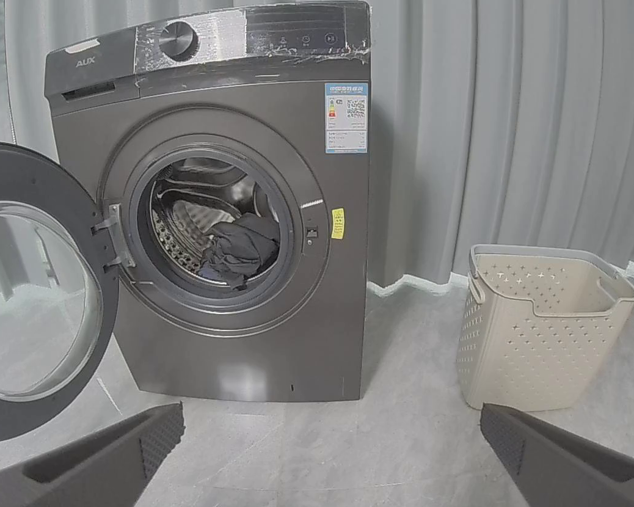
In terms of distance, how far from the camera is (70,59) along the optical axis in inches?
16.80

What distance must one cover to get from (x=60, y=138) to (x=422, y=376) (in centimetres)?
103.1

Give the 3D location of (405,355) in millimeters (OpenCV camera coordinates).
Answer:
(268, 310, 921)

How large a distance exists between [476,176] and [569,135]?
45.5 centimetres

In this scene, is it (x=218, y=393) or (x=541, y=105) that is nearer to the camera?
(x=218, y=393)

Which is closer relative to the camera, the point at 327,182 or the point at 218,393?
the point at 327,182

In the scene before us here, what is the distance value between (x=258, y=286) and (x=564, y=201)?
129.3 centimetres

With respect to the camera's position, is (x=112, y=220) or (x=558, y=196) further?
(x=558, y=196)

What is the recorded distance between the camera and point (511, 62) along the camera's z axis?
881mm

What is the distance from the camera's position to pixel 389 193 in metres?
1.100

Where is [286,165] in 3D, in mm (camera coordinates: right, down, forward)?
(-52, -148, 522)

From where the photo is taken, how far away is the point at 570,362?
588 millimetres

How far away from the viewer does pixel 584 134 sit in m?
0.983

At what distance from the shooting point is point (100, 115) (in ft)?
1.554

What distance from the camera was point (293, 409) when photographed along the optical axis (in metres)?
0.759

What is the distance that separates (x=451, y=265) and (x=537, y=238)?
0.431 meters

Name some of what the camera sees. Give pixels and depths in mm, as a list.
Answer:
- basket (538, 322): 563 mm

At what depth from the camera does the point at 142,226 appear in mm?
589
